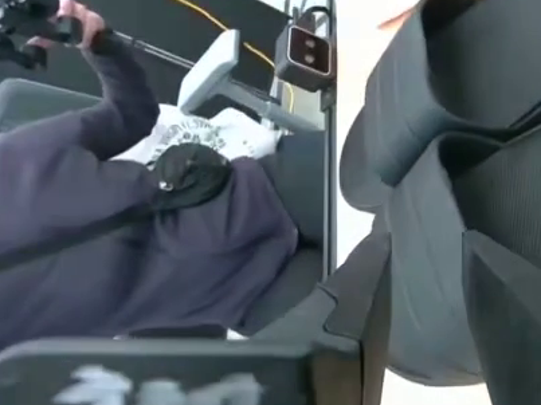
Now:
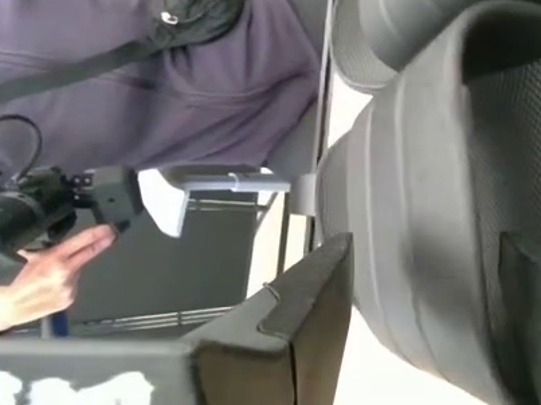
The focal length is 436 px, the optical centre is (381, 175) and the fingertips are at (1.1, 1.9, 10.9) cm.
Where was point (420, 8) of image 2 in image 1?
[409, 143]
